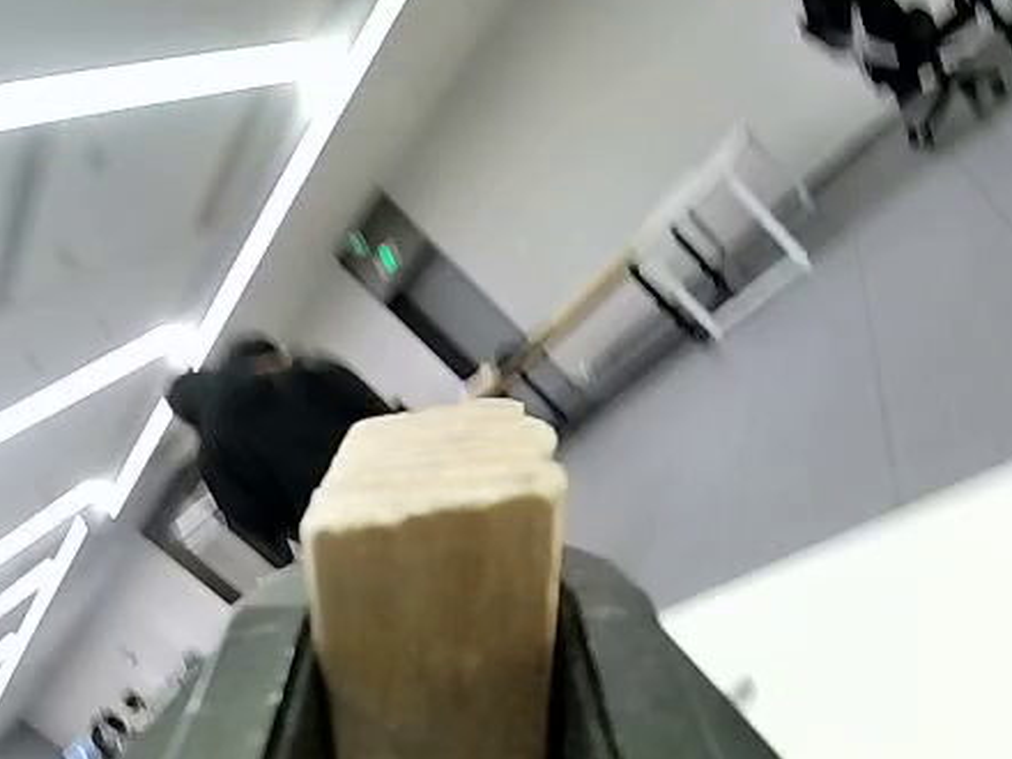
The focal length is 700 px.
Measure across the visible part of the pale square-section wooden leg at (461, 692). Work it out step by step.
Physical size ≈ 2.3 cm
Edge pixels: (330, 692), (548, 692)
Size in the image = 548 - 330 = 218 px
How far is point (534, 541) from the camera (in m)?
0.07
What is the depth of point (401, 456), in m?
0.08
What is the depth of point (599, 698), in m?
0.07
